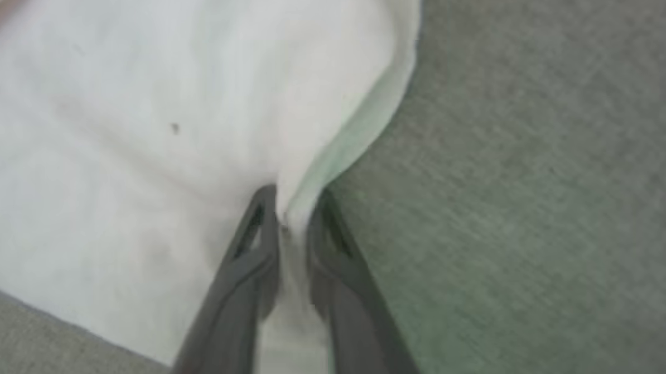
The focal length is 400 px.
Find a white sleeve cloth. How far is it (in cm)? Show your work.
Position in the image: (198, 59)
Edges: (4, 2), (364, 149)
Size in the image = sqrt((364 - 4)^2 + (149 - 2)^2) = 389 px
Physical size: about 9.4 cm
Distance from the camera = focal length * physical size / size in the image = 400 * 9.4 / 389 = 9.7 cm
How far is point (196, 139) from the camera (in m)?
0.095
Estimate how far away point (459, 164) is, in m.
0.085
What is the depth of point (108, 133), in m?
0.098
